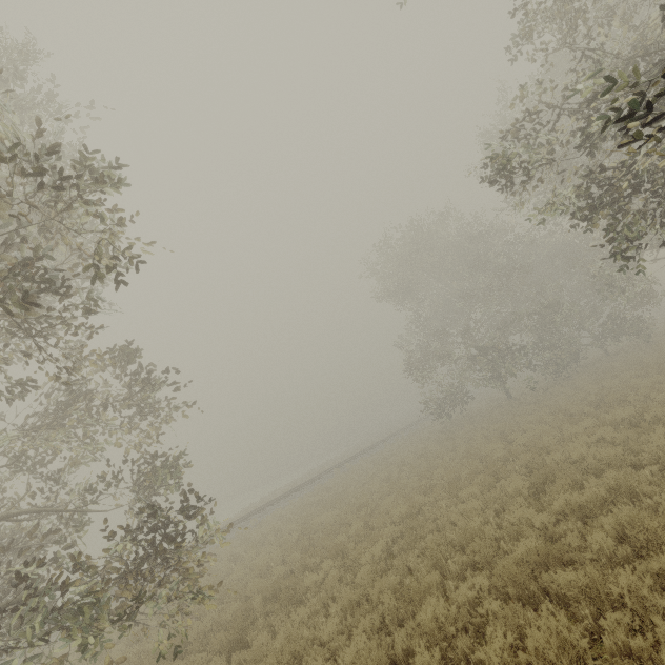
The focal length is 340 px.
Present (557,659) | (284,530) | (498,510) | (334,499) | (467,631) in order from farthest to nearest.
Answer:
(334,499) → (284,530) → (498,510) → (467,631) → (557,659)

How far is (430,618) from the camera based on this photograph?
17.9 feet

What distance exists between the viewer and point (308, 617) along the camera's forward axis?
25.7 ft

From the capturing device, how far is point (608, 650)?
400 cm

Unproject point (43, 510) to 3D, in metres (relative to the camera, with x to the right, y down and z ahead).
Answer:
(-7.25, 4.49, 8.49)

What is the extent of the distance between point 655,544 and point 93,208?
964 cm

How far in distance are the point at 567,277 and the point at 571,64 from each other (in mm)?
14628

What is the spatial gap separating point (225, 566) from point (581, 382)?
876 inches

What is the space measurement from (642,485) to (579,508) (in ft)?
4.17

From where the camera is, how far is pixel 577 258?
21429 mm

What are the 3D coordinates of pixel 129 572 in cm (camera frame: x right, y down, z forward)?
(-413, 492, 688)

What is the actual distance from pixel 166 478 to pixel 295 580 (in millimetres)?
4750

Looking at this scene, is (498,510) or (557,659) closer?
(557,659)

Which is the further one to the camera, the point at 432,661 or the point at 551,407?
the point at 551,407

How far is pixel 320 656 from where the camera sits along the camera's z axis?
6.32 m

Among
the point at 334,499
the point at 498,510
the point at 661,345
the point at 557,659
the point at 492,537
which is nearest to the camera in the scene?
the point at 557,659

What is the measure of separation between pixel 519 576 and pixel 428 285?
26270 mm

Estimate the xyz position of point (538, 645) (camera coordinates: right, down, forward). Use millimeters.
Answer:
(2514, 3819, 4080)

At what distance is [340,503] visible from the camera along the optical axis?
17122mm

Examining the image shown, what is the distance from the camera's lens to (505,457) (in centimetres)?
1329

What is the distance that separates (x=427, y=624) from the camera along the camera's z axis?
527cm

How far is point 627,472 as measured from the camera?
7718mm

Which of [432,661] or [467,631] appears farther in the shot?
[467,631]
